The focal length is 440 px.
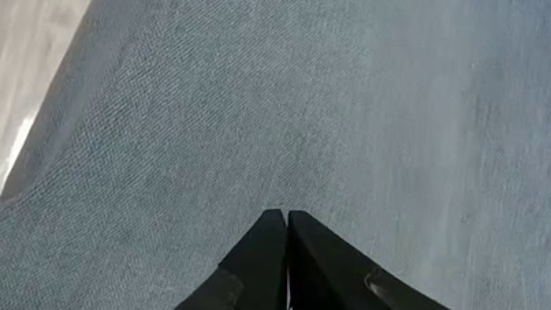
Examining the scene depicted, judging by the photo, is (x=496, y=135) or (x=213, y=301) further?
(x=496, y=135)

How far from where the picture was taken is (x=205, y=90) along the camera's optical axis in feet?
0.58

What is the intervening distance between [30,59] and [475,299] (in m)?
0.21

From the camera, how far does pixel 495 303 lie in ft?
0.67

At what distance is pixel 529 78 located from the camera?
23.5cm

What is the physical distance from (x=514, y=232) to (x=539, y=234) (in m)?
0.01

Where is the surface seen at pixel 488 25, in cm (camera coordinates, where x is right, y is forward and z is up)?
(10.7, 22.9, 6.5)

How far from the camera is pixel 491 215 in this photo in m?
0.21

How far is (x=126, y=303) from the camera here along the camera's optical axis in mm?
158

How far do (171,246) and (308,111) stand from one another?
78 millimetres

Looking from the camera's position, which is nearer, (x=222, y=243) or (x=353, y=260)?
(x=353, y=260)

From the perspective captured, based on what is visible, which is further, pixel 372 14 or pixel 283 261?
pixel 372 14

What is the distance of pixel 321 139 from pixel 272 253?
11.2cm

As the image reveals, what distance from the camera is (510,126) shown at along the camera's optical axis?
22.6 centimetres

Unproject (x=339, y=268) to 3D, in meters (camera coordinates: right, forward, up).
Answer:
(0.011, 0.075, -0.019)

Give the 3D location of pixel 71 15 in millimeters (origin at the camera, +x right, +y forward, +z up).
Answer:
(-81, 170, 55)

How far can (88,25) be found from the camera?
0.560 ft

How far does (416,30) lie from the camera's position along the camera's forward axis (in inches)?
8.36

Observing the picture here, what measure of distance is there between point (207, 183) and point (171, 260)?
32 millimetres

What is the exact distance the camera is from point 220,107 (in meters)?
0.18

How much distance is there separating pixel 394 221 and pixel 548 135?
104mm
